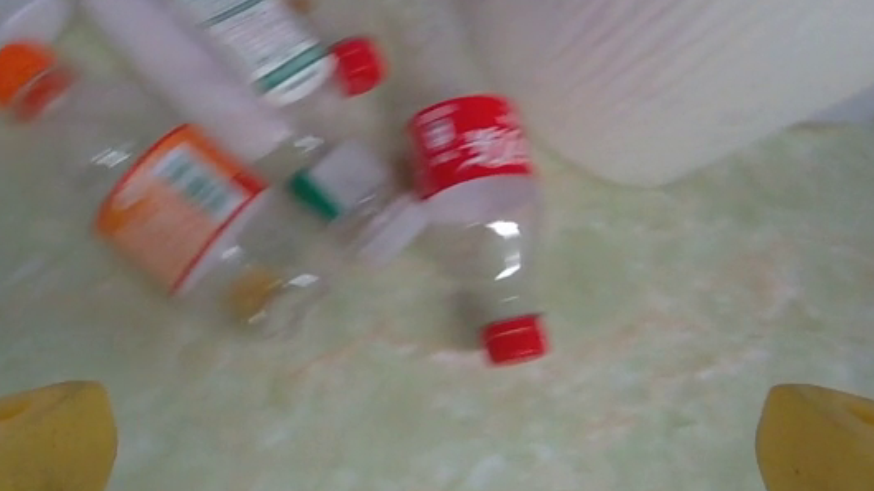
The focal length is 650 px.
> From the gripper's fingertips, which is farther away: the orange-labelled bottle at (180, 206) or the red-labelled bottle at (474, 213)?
the red-labelled bottle
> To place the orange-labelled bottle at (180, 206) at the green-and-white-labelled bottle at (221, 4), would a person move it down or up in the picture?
up
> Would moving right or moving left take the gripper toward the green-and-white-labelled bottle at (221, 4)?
left
